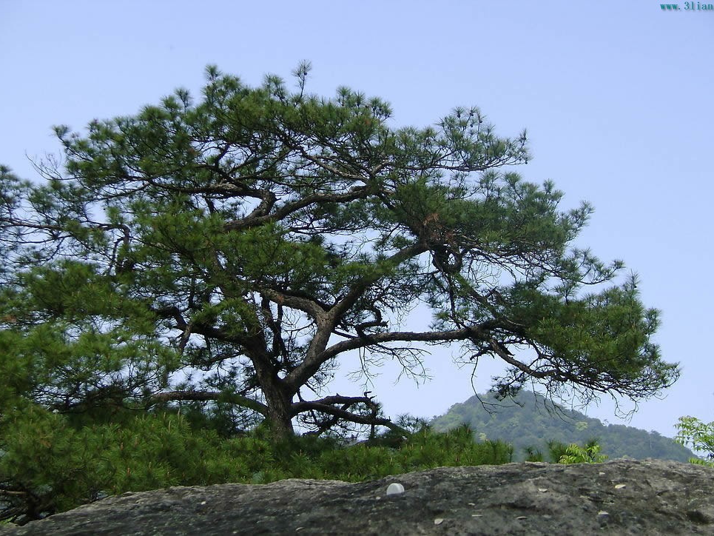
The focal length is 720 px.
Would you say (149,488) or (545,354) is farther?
(545,354)

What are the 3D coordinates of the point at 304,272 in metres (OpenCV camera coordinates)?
(-0.41, 0.03, 5.61)

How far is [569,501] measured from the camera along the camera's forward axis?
2049mm

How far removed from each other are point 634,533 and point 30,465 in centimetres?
339

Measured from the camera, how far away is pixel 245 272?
5.66m

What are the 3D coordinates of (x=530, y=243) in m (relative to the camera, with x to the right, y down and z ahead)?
(1.59, -0.23, 6.58)

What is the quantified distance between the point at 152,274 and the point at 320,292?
1.51m

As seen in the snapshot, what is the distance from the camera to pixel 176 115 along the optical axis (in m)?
6.66

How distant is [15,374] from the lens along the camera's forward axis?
14.5 ft

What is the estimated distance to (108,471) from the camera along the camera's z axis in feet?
13.2

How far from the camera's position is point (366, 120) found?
19.7ft

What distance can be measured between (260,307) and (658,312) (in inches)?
131

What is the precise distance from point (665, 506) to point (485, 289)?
14.7 ft

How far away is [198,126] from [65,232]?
1803mm

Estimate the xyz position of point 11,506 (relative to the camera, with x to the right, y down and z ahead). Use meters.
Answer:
(-2.33, 1.61, 4.86)

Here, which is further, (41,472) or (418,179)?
(418,179)

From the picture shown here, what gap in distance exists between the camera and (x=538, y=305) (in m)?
6.11

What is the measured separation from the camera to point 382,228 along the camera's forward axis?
6.89 meters

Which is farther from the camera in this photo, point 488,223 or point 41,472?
point 488,223

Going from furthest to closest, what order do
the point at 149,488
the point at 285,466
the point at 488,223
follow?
the point at 488,223 > the point at 285,466 > the point at 149,488

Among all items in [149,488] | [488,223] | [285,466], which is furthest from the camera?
[488,223]

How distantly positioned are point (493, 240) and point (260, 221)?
234 cm

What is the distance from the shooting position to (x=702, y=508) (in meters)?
2.02
